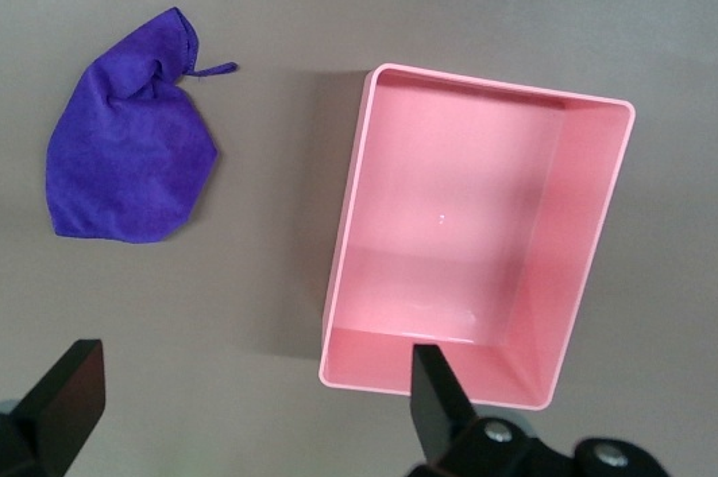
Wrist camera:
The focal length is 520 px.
Down or up in the picture: which way must the empty pink bin at (346, 229) go to end up at the purple cloth at (130, 155)?
up
For a robot that picked up the empty pink bin at (346, 229), which way would it carry it to reach the purple cloth at (130, 155), left or right in the frame?
left
